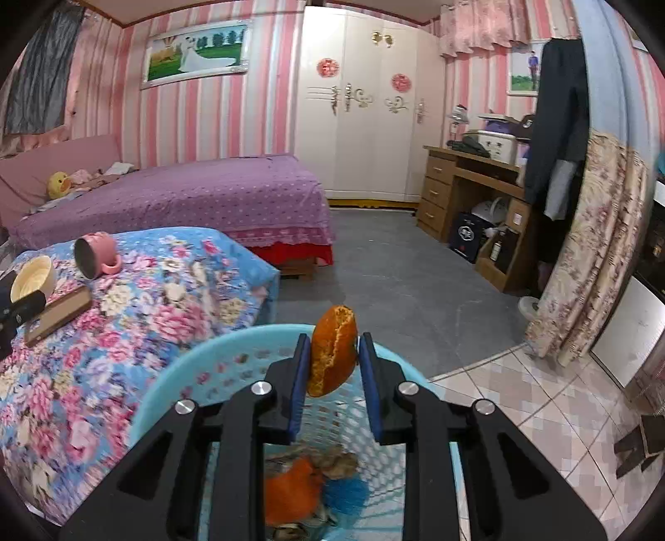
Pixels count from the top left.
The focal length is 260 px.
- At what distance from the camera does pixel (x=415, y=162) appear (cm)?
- 244.1 centimeters
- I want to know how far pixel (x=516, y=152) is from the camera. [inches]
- 52.2 inches
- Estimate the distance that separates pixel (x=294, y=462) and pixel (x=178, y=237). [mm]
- 422 millimeters
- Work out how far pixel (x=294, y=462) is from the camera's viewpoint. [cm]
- 27.1 centimeters
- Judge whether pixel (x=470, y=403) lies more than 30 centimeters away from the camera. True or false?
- True
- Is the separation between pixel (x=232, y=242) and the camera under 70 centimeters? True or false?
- True
